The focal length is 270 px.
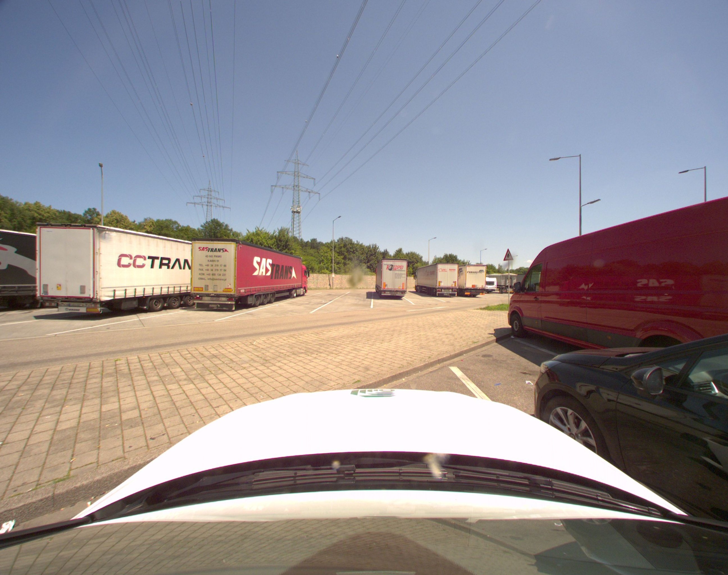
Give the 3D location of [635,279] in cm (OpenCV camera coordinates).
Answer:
(405, -9, 414)

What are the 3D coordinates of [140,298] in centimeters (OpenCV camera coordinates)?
(-1172, 62, 1395)

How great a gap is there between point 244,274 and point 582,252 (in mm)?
15230

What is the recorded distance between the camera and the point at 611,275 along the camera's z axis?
4584 mm

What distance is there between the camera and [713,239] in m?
3.18

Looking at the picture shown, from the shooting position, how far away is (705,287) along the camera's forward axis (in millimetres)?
3220

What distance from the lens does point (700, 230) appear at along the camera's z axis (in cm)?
333

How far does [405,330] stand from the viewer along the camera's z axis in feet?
27.3

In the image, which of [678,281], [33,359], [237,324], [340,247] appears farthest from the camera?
[340,247]

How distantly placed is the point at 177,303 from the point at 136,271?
3.41 metres

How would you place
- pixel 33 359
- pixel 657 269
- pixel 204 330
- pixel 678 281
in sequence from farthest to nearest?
pixel 204 330 → pixel 33 359 → pixel 657 269 → pixel 678 281

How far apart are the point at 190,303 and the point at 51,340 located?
9549 millimetres

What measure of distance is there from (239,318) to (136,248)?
19.8 ft

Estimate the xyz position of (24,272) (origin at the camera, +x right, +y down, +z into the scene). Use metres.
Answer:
(-17.58, -0.69, 13.89)

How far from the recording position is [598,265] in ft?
16.1

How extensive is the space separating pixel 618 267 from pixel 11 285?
2377cm

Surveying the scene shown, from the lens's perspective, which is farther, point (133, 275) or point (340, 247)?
point (340, 247)

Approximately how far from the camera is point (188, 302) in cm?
1723

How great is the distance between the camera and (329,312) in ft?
51.6

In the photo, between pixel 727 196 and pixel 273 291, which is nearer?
pixel 727 196

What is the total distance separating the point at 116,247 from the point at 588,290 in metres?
17.1

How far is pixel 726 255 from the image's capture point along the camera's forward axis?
119 inches

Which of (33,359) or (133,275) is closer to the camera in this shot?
(33,359)
